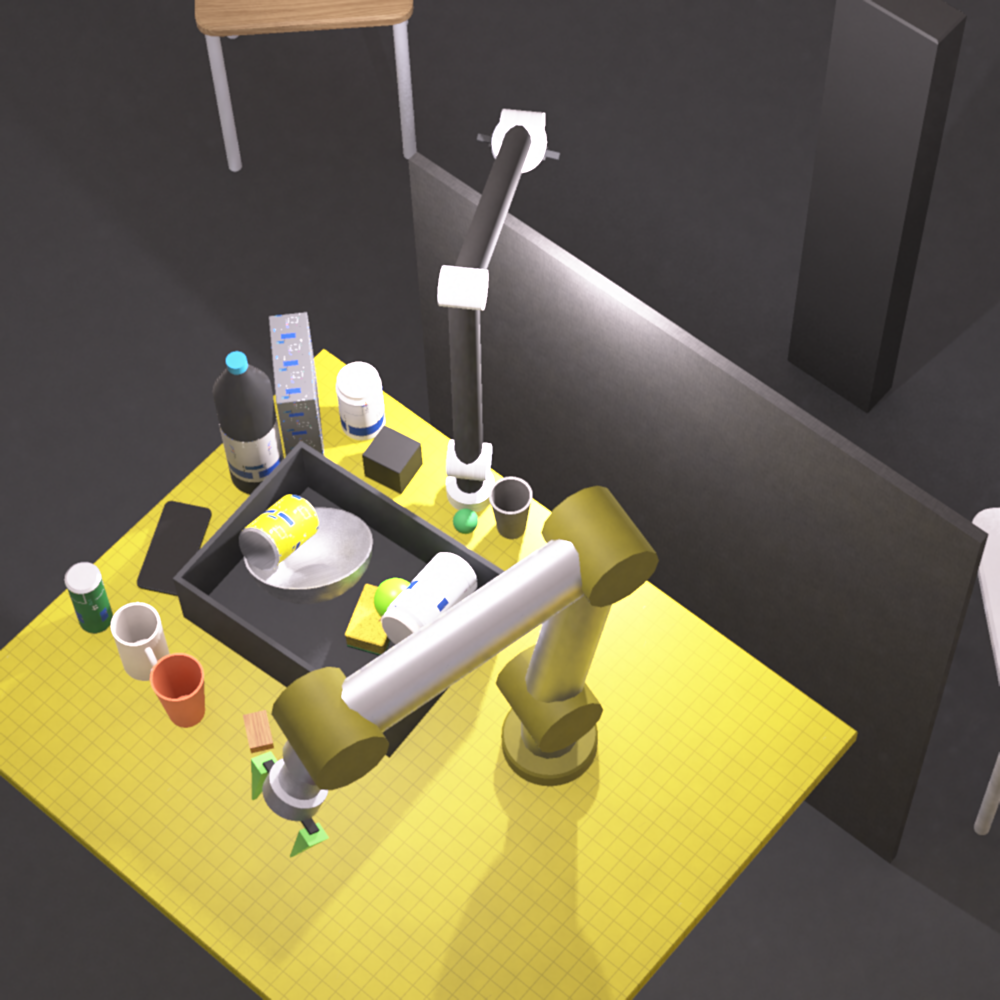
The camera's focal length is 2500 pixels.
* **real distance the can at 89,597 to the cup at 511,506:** 0.7 meters.
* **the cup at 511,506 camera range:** 3.9 meters.
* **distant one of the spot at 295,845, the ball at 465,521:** The ball at 465,521.
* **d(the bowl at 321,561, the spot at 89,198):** 1.8 meters.
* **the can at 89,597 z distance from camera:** 3.7 meters.
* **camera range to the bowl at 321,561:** 3.8 meters.
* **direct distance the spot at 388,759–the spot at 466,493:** 0.5 meters.
